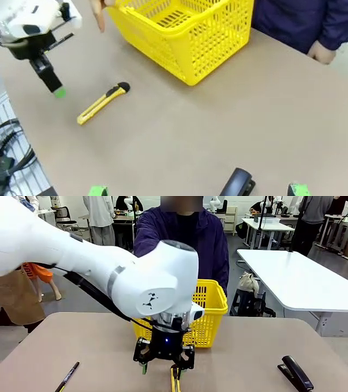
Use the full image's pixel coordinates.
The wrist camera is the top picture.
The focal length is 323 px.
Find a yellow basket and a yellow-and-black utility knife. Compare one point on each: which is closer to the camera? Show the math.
Yellow basket: at (180, 4), depth ≈ 90.0 cm
Yellow-and-black utility knife: at (103, 103), depth ≈ 71.3 cm
Comparison: 71.3 < 90.0
Closer to the camera: yellow-and-black utility knife
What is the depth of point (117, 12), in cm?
68.8
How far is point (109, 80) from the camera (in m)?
0.771
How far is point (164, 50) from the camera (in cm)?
63.0
